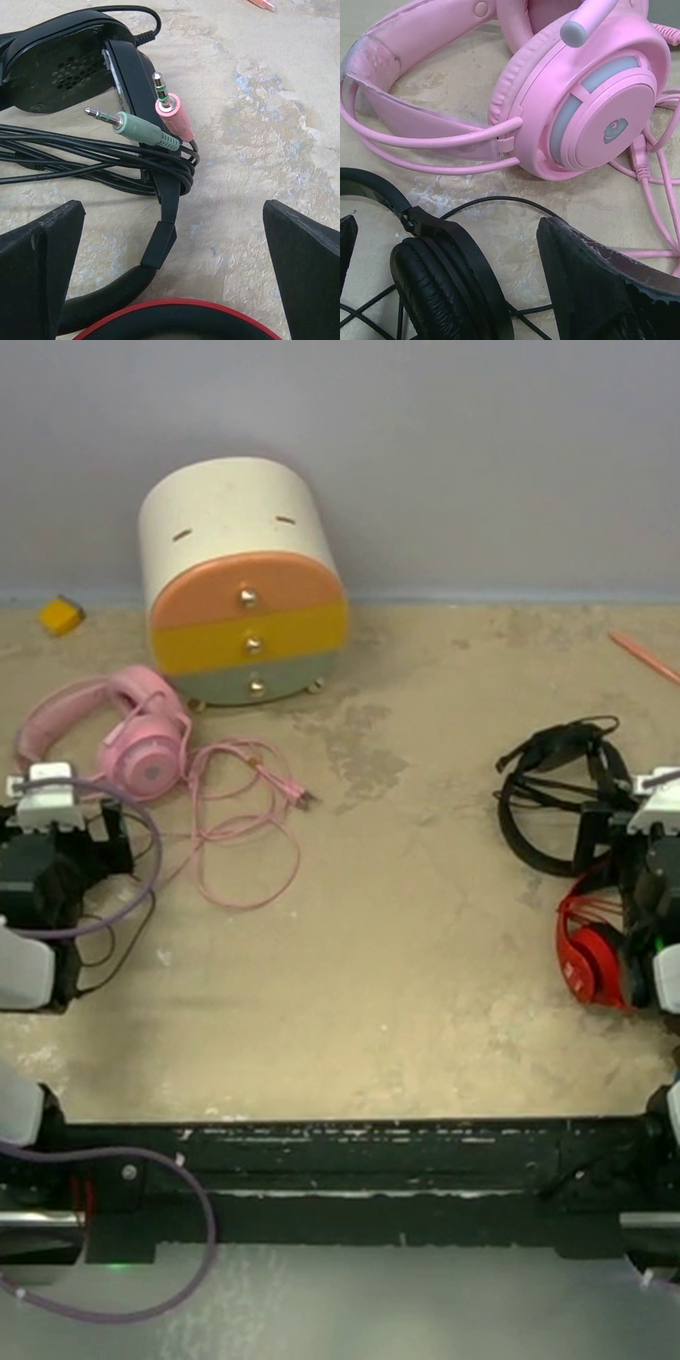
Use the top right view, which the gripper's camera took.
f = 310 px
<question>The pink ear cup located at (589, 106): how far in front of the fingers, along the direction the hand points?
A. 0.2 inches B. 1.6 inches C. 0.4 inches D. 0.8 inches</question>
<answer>B</answer>
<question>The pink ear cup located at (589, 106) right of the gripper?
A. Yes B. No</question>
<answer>A</answer>
